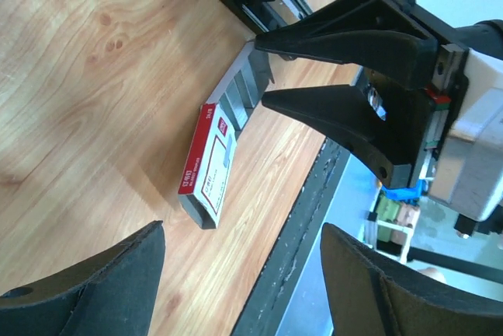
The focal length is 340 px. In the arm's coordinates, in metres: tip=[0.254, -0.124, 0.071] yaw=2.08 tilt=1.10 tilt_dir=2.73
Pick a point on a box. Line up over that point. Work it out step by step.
Box: at (201, 194)
Going straight down, the gripper lands at: (136, 198)
Gap right in the image ≈ 0.020 m
Gap up in the image ≈ 0.003 m
Image right, in the arm's axes = (cos(yaw), sin(yaw)) = (cos(2.08), sin(2.08)) = (-0.487, 0.873)
Image up, in the arm's axes = (-sin(yaw), cos(yaw)) = (-0.873, -0.487)
Move = gap right · image right + gap up · image up = 0.020 · (-0.487, 0.873) + 0.003 · (-0.873, -0.487) = (-0.012, 0.016) m
Target = tip + move = (0.254, -0.124) + (-0.012, 0.016) = (0.242, -0.108) m
Length of the move = √((-0.012)² + 0.016²) = 0.02000 m
Lined up before moving (within 0.02 m)? 0.02000 ≥ 0.02, so no
